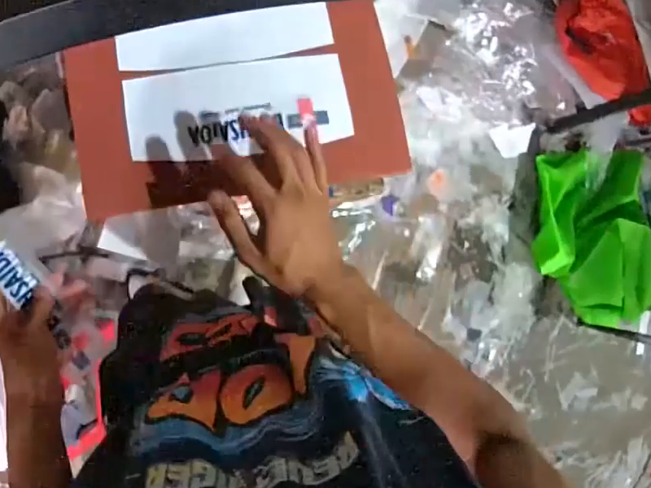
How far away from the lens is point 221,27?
545 mm

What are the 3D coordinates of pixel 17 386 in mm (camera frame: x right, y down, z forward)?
(-279, 132, 383)

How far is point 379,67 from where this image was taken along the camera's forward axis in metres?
0.587

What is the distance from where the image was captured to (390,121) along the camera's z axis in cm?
59.8

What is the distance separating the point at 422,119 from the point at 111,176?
3.677ft

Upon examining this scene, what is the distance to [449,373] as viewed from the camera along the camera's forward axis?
0.442 m

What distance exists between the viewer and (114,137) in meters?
0.517

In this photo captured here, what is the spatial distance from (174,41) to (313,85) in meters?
0.170

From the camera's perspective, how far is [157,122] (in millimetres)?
528

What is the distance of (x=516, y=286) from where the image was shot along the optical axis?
61.34 inches

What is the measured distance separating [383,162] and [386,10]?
1185 mm

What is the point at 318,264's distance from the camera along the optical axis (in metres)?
0.457

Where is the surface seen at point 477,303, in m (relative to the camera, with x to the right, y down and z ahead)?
(0.490, 0.178, 1.534)

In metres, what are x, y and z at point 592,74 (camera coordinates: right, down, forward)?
(0.854, -0.514, 1.324)

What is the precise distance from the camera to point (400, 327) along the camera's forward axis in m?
0.453
